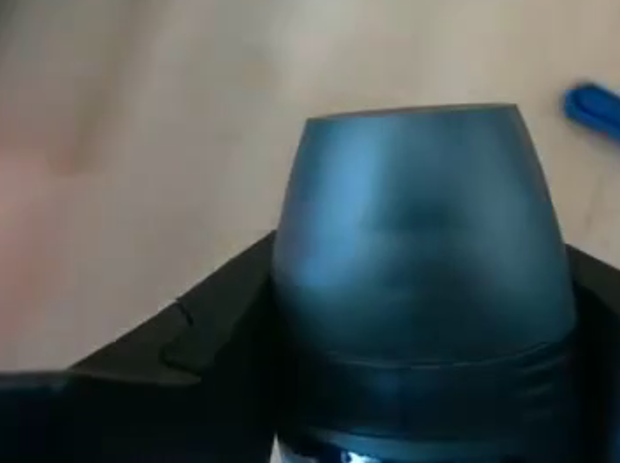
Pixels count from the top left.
**How far are the gripper fingertips from the dark grey bottle located at (420, 232)? (in cm) Just the number.**
3.9

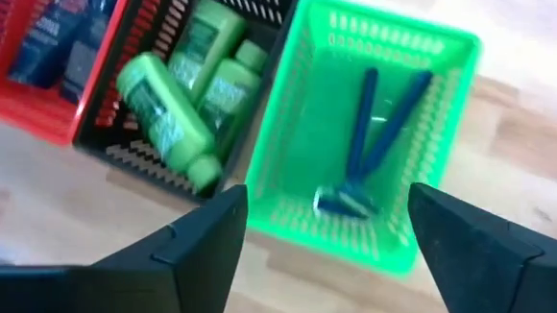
**How far are the gripper fingertips from the black basket located at (278, 5)? (in cm) Just the number.**
16.4

